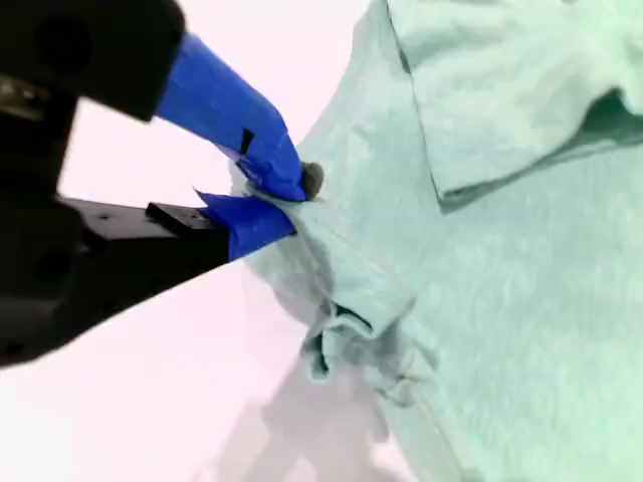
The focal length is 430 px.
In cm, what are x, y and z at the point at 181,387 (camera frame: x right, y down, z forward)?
(-7.6, 8.0, 20.6)

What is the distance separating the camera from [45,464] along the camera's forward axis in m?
0.25

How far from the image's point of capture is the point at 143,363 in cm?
22.8

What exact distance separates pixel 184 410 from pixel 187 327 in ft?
0.13

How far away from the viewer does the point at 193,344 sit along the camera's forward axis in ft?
0.69

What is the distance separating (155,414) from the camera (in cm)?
21.1

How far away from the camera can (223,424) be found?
18.6 cm

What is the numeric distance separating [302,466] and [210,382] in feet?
0.20

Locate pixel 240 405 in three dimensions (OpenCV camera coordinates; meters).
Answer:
(-0.043, 0.080, 0.183)

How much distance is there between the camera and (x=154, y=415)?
212mm

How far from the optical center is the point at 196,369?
0.20 metres

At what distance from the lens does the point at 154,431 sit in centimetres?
20.9

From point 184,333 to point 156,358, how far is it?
24 millimetres

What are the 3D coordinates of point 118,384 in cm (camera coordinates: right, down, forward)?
(-12.0, 8.9, 23.5)

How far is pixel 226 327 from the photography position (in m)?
0.20
